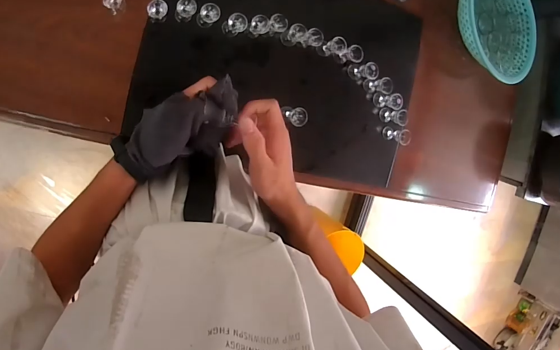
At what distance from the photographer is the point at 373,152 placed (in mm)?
694

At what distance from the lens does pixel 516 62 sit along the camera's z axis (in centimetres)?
70.2

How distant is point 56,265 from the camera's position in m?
0.30

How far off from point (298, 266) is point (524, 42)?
82.9 centimetres

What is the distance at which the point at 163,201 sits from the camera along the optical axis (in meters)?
0.36

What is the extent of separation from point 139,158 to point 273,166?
0.14 meters

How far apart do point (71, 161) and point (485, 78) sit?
1469mm

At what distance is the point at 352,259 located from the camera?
4.139 feet

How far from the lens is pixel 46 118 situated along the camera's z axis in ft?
1.60

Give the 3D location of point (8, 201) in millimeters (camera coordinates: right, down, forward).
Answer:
(-1111, 141, 1115)

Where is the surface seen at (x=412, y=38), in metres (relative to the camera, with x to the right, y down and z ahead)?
(0.300, -0.289, 0.684)

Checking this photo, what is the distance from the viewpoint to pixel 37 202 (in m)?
1.18

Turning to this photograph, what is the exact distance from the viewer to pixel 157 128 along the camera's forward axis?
1.123 feet

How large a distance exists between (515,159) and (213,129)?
0.91 metres

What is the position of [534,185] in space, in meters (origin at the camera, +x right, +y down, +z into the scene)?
(0.774, 0.051, 0.844)

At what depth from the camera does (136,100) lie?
52.5 cm
